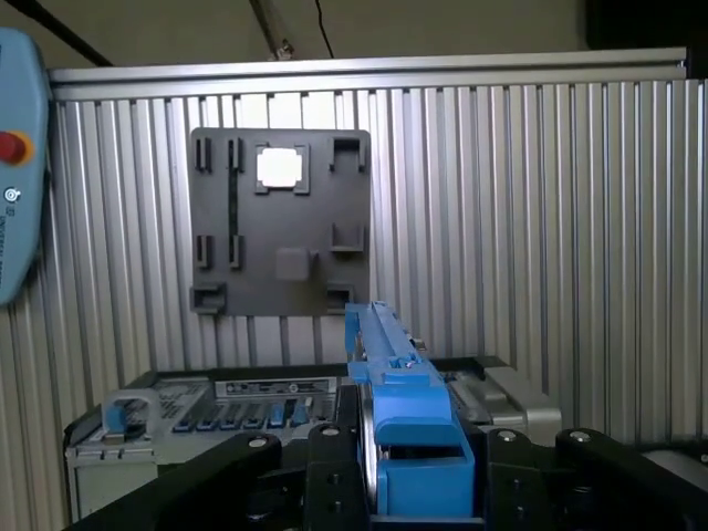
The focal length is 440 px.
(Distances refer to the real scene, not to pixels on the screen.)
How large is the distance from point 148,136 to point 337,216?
0.777ft

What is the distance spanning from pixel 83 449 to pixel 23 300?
0.254 meters

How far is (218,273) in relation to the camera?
504 mm

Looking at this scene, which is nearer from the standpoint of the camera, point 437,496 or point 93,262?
point 437,496

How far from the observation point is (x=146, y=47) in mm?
1283

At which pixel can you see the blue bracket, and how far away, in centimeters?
[387, 354], 15.1 centimeters

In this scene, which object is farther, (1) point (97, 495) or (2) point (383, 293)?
(2) point (383, 293)

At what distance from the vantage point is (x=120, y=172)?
503 millimetres

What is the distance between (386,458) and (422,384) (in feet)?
0.074

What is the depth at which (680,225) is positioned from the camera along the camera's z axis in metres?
0.532

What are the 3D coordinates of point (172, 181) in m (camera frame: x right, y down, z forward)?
(-0.210, -0.104, 0.506)

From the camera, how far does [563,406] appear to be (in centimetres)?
54.5

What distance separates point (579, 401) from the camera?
1.791 ft

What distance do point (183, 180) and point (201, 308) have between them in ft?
0.497

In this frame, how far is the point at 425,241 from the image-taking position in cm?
51.9

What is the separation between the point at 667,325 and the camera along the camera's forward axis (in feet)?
1.772

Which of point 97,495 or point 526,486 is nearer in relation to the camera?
point 526,486

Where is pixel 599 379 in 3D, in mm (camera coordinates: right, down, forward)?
(308, 136, 544)
